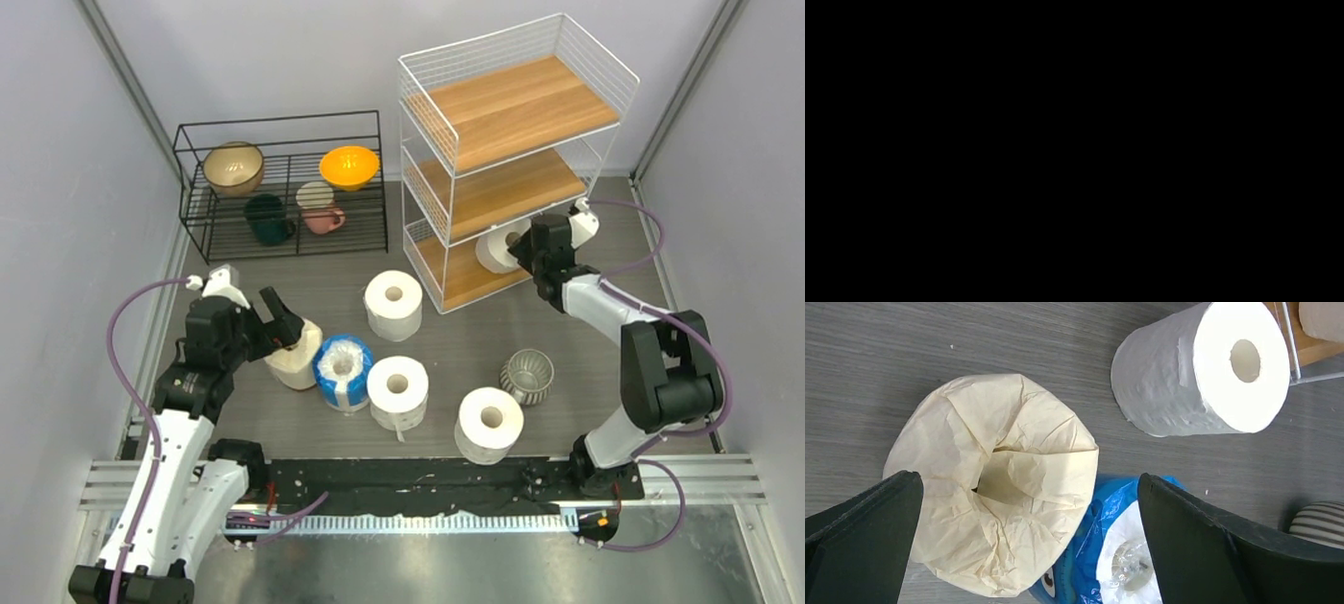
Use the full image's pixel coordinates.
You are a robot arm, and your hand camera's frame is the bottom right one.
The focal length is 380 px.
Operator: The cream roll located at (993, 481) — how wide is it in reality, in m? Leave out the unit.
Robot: 0.104
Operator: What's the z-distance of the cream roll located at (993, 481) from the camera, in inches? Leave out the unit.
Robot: 8.1
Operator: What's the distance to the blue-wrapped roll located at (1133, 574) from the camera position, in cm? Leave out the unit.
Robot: 22.1
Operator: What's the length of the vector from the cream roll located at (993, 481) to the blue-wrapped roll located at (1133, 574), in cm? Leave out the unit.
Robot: 9.9
